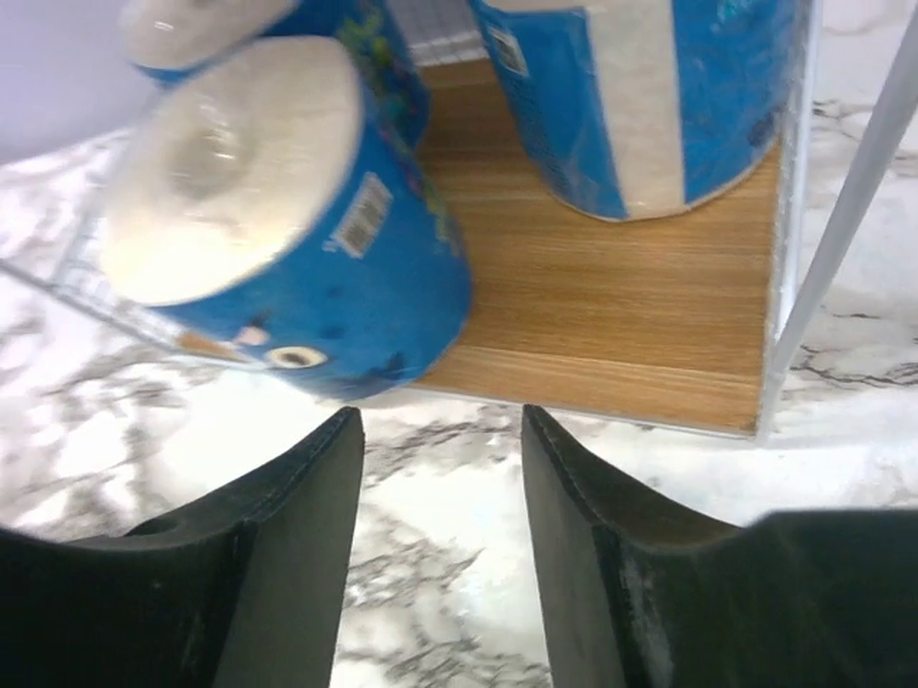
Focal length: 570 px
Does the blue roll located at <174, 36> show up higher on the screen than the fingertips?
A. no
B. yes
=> B
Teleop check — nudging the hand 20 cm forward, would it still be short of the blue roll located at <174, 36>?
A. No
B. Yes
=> A
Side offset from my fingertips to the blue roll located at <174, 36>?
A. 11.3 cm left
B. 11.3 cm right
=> A
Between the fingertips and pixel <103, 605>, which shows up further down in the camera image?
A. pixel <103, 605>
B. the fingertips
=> A
